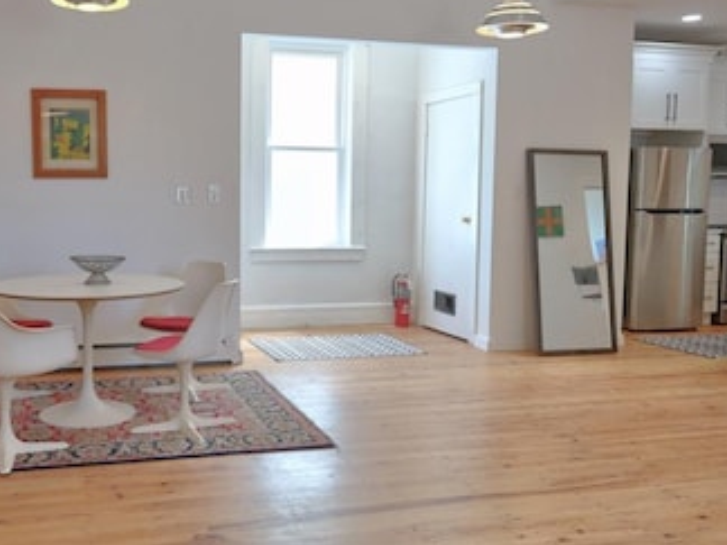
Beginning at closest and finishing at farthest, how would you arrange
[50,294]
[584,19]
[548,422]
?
1. [50,294]
2. [548,422]
3. [584,19]

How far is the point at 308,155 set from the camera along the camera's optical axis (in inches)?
267

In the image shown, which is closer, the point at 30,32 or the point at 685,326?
the point at 30,32

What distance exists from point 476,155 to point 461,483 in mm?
3384

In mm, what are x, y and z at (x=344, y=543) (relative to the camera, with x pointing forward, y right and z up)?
(2661, -76, -927)

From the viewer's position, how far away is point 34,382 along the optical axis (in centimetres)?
439

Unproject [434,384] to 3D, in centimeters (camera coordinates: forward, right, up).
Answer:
(493, 42, -70)

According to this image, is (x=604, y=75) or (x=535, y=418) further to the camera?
(x=604, y=75)

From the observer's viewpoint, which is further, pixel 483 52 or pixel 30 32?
pixel 483 52

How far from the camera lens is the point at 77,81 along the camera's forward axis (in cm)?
464

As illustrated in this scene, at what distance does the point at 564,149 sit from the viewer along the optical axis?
20.1ft

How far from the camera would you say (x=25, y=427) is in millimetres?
3576

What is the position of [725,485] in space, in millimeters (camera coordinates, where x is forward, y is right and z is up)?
(3481, 1463, -877)

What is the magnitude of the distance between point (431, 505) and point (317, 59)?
462cm

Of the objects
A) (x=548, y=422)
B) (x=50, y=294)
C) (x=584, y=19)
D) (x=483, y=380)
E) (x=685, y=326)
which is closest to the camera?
(x=50, y=294)

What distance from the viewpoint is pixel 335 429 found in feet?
12.8

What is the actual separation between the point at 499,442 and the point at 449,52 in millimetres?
3677

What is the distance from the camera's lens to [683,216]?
278 inches

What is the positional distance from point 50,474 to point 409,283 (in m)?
4.37

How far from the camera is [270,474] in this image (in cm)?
323

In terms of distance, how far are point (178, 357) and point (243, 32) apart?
100 inches

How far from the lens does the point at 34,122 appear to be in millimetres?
4554

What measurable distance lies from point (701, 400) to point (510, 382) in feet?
3.43
